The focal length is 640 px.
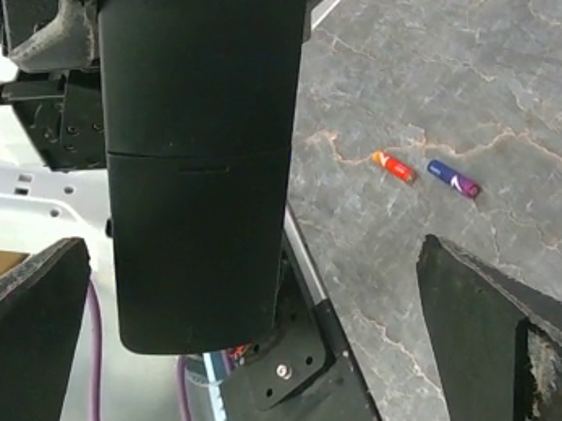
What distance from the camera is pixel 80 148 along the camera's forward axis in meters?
0.311

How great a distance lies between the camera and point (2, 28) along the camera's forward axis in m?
0.270

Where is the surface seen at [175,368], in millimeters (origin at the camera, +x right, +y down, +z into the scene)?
(-92, 137, 557)

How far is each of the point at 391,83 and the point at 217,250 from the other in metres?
0.417

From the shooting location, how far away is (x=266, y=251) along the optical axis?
14.3 centimetres

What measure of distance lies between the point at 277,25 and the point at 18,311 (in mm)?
68

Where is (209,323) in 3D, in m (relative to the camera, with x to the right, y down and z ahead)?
(-0.017, 0.026, 0.151)

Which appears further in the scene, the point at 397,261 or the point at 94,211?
the point at 397,261

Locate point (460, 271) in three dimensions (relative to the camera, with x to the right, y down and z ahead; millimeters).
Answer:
(34, 11, 123)

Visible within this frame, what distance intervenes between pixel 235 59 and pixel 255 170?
0.025 metres

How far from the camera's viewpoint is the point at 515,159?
411mm

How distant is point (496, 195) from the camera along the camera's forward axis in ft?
1.342

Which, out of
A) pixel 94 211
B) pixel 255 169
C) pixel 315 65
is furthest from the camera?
pixel 315 65

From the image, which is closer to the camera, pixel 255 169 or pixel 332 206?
pixel 255 169

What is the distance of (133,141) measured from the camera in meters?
0.122

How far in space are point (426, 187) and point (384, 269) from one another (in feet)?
0.216

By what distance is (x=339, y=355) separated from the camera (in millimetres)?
441

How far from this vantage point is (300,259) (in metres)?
0.509

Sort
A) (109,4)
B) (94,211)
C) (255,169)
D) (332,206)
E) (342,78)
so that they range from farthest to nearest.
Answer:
1. (342,78)
2. (332,206)
3. (94,211)
4. (255,169)
5. (109,4)

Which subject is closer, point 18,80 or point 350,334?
point 18,80

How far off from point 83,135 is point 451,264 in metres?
0.220

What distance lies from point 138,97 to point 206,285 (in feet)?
0.157

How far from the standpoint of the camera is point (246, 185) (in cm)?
13.2
